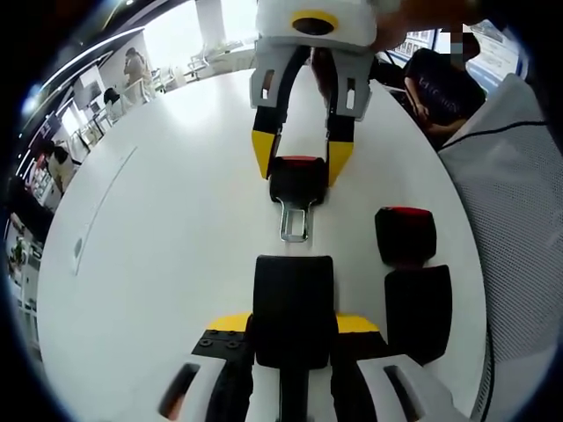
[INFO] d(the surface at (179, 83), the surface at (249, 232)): 4.077 metres
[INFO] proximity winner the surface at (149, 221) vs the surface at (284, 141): The surface at (149, 221)
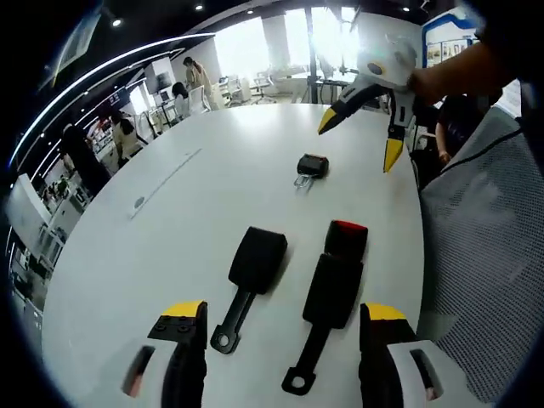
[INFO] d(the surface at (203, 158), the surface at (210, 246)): 0.274 metres
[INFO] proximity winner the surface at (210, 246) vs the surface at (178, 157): The surface at (210, 246)
